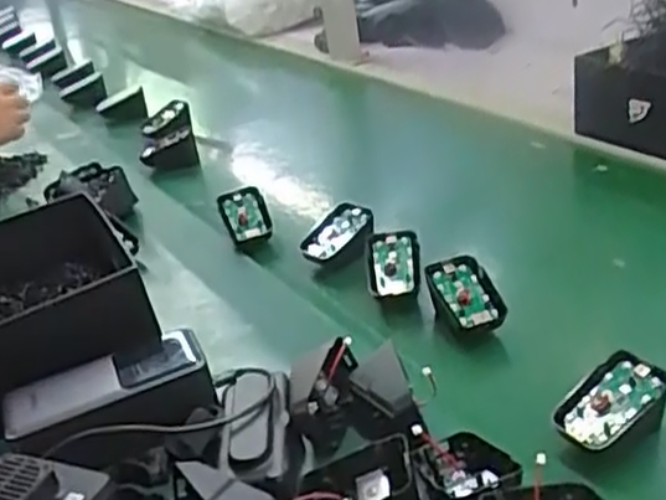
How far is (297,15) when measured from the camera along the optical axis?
1.777 meters

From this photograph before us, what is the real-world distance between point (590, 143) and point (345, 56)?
63.5 centimetres

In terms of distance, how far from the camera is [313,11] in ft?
5.897

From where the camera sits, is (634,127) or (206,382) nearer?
(206,382)

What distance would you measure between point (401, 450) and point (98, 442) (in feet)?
0.621

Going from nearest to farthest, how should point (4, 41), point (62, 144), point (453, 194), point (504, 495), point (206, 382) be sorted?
point (504, 495) < point (206, 382) < point (62, 144) < point (453, 194) < point (4, 41)

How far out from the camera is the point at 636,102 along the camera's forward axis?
0.878 meters

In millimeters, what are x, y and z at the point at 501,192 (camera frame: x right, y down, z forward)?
(289, -98, 1437)

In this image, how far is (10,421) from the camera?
1.778 ft

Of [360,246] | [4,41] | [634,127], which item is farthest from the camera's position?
[4,41]

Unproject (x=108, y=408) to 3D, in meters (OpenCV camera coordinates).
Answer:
(-0.142, 0.101, 0.543)

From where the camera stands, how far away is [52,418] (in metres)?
0.542

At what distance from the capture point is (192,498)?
0.491m

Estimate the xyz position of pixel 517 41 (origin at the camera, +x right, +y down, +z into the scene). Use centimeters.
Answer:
(35.1, -39.6, 159.5)

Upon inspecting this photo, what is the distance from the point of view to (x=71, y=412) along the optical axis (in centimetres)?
54.4

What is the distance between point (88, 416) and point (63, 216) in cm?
26.2

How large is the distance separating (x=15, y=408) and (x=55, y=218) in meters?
0.243

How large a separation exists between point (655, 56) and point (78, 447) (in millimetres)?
685

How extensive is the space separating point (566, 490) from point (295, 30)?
1529mm

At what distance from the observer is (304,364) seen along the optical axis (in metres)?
0.585

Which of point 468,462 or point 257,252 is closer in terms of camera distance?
point 468,462

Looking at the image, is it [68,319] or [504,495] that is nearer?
[504,495]

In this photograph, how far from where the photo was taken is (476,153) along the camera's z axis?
1424mm
